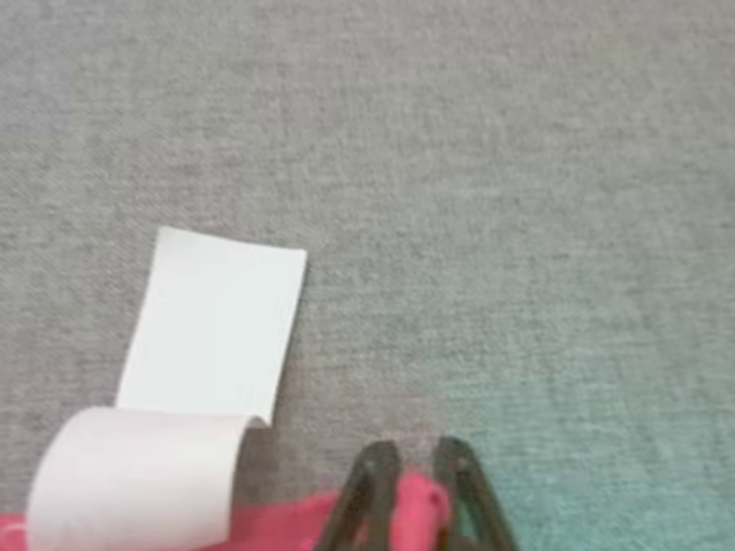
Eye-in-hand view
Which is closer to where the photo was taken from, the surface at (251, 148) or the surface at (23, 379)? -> The surface at (23, 379).
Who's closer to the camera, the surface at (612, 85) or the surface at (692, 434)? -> The surface at (692, 434).
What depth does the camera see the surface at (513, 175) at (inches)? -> Roughly 5.1 inches.
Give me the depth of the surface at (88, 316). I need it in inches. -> Roughly 4.4 inches.
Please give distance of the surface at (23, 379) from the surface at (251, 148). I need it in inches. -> Roughly 2.3 inches.
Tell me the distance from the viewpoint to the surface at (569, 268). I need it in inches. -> Roughly 4.7 inches.
